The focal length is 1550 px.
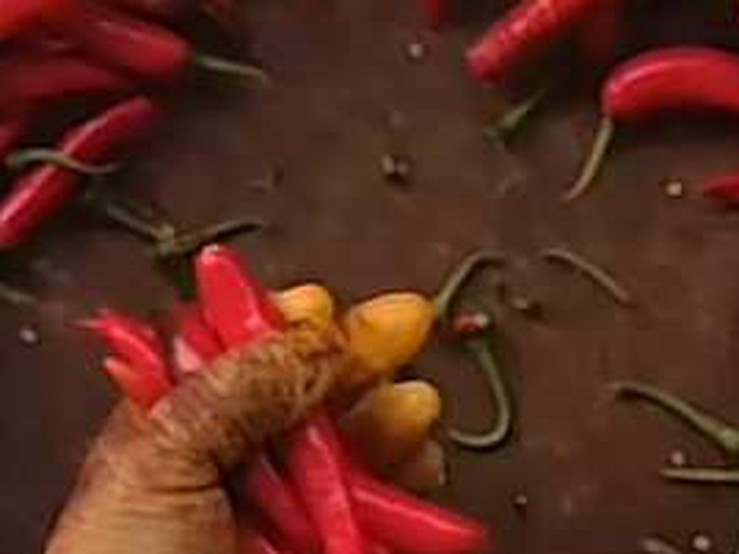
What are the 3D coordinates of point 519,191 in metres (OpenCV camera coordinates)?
(0.047, -0.027, 0.497)

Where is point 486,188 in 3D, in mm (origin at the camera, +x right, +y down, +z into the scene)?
(37, -28, 498)

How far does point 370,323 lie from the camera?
0.410m

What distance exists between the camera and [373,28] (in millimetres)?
495

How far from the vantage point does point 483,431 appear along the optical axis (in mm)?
495

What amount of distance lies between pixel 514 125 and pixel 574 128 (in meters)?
0.020

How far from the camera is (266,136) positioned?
49.8 centimetres

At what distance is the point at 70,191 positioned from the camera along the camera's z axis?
1.610 ft

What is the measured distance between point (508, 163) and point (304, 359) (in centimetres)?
13.8

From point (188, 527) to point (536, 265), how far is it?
174mm

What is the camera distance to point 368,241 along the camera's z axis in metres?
0.500

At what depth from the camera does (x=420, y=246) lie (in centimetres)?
50.1

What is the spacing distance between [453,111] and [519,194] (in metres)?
0.034

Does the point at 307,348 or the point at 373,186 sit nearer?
the point at 307,348

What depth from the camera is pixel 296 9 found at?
49.6 cm

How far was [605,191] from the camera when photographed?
498mm

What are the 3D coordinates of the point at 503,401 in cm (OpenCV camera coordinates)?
(4.2, 3.9, 49.6)

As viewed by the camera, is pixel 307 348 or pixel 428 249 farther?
pixel 428 249

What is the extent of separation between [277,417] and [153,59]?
154 mm

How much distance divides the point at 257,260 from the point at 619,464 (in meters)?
0.131
